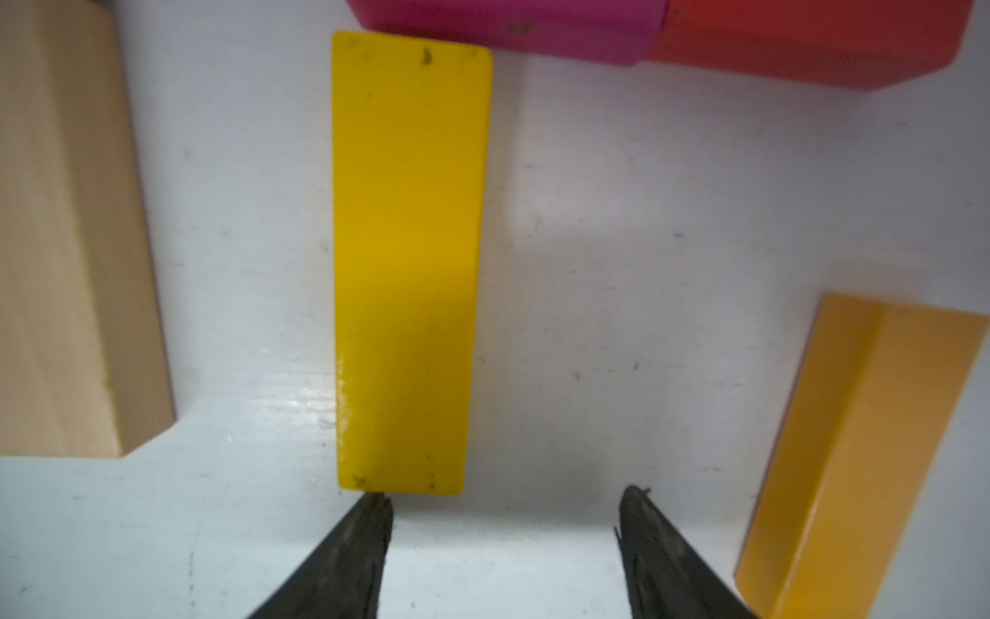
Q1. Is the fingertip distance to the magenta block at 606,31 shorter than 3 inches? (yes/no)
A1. no

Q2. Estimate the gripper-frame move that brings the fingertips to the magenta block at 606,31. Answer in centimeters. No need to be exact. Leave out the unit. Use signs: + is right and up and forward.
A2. 2, 10, 2

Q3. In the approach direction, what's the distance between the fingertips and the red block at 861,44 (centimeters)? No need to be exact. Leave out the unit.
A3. 2

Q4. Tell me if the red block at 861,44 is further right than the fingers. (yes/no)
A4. yes

